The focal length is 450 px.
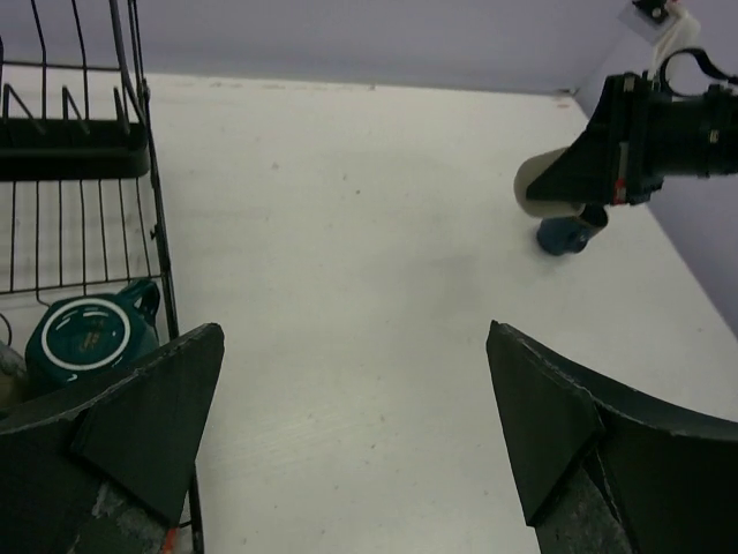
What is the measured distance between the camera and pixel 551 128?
2.626 ft

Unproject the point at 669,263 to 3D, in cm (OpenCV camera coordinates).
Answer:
(47.1, -2.7, 71.6)

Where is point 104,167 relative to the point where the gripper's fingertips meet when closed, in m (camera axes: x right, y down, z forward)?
(-0.123, -0.079, 0.067)

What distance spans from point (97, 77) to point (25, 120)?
177 mm

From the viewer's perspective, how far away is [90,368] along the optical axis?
261mm

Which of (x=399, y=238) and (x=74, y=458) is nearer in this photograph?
(x=74, y=458)

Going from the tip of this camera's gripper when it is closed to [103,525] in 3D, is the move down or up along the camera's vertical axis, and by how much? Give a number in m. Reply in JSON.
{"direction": "down", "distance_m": 0.026}

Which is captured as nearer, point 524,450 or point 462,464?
point 524,450

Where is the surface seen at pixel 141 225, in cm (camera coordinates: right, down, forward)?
(-24.3, -5.7, 46.2)

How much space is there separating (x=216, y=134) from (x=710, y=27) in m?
0.78

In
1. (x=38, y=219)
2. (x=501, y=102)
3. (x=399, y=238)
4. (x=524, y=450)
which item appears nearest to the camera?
(x=524, y=450)

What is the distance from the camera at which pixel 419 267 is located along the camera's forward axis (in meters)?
0.55

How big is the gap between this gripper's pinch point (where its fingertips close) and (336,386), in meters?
0.31

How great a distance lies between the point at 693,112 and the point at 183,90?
55.3 centimetres

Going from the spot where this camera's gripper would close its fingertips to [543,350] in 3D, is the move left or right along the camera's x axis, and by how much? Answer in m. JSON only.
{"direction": "right", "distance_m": 0.050}

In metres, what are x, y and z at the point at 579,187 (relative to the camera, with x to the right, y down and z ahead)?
(0.175, -0.080, 0.384)

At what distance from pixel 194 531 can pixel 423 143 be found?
1.817 feet

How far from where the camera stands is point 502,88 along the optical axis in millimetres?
847

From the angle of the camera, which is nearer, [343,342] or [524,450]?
[524,450]

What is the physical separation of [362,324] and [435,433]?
13.4 centimetres

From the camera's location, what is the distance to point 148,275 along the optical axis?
0.43 metres

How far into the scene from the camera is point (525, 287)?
58.8 cm

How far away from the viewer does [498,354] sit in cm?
13.5

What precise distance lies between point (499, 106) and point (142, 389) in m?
0.80

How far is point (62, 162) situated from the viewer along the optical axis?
0.677 feet

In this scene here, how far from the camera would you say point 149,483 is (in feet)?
0.35

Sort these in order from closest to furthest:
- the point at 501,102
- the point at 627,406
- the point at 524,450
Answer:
1. the point at 627,406
2. the point at 524,450
3. the point at 501,102
